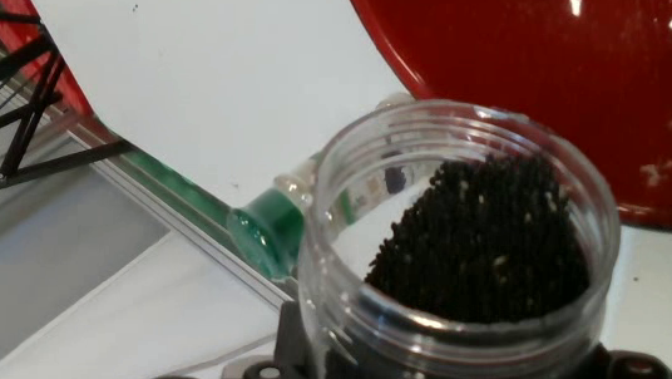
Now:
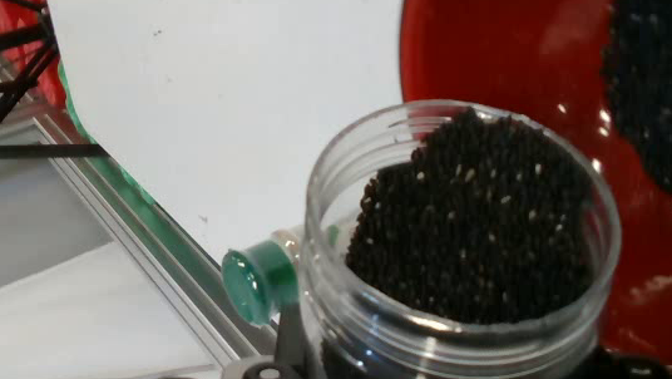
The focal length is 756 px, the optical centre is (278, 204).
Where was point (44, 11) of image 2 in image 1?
[41, 21]
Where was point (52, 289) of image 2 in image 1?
[123, 291]
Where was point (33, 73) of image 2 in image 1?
[48, 85]
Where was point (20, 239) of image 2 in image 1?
[83, 250]
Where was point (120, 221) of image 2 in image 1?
[170, 209]
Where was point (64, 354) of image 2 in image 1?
[148, 351]
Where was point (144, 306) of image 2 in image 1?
[214, 286]
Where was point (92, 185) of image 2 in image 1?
[135, 180]
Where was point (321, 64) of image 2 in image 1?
out of view
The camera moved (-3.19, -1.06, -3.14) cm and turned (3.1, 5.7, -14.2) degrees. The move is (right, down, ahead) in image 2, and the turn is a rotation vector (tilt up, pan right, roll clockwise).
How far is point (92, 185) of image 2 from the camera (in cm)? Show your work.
Same point in image 1: (135, 180)
Lens distortion: small
Corrected for the turn = (135, 180) rotated by (-3.1, -5.7, 14.2) degrees = (62, 176)
Disparity in x = 62 − 92 = -30 px
Pixels from centre = 62 − 278 = -216 px
Depth = (focal length × move right − pixels from centre × move ahead) / disparity = (756 × (-3.19) − (-216) × (-3.14)) / (-30) = (-2411.64 − 678.24) / (-30) = -3089.88 / (-30) = 103.0 cm
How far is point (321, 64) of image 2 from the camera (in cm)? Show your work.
Same point in image 1: out of view, so can't triangulate
Depth by eye ≈ 41.4 cm
